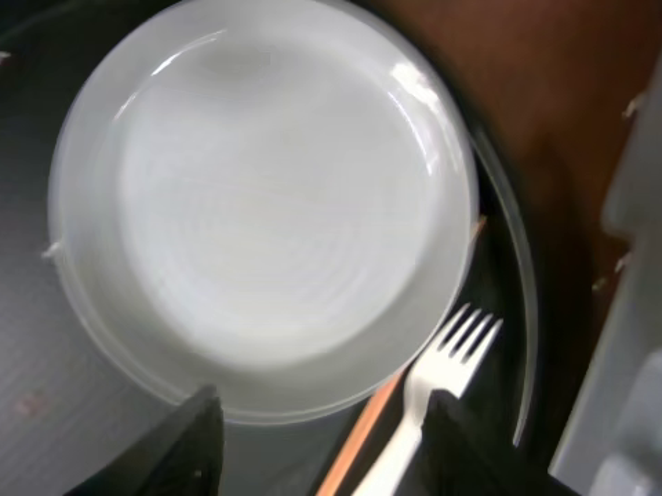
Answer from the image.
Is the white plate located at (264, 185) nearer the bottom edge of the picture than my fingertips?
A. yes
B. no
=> B. no
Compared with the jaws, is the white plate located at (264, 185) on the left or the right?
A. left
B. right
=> A. left
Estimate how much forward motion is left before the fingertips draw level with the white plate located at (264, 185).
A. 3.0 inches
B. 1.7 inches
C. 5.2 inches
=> C. 5.2 inches
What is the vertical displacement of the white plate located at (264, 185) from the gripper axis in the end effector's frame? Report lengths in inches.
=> up: 0.4 inches
